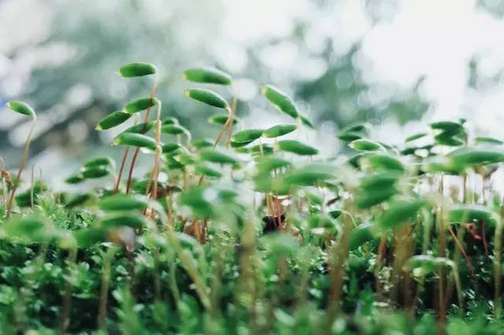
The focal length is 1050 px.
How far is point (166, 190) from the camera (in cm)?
9.9
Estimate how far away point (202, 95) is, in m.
0.085
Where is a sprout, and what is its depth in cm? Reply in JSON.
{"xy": [207, 75], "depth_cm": 8.0}
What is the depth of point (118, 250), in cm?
8.4
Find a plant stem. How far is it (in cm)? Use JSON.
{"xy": [143, 132], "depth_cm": 9.0}
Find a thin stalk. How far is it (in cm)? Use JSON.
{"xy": [442, 253], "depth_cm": 7.9}
